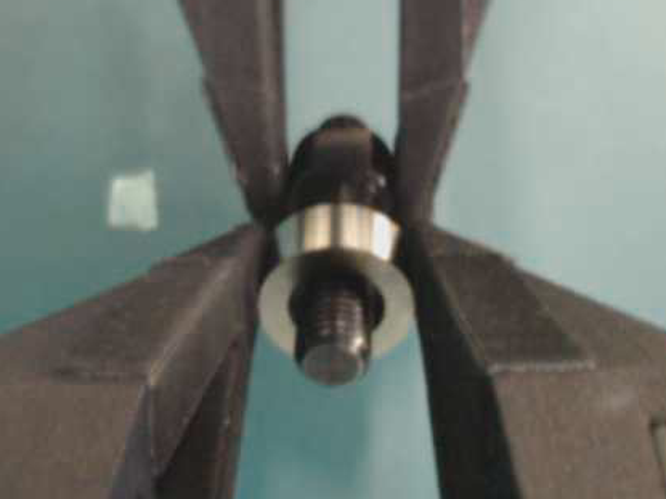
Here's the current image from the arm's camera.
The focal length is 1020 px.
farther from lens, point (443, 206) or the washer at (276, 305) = point (443, 206)
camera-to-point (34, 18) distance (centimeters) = 25.9
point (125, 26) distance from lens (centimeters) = 26.3
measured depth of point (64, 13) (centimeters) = 26.2
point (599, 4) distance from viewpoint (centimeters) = 29.7
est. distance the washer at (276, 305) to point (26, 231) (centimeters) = 8.8
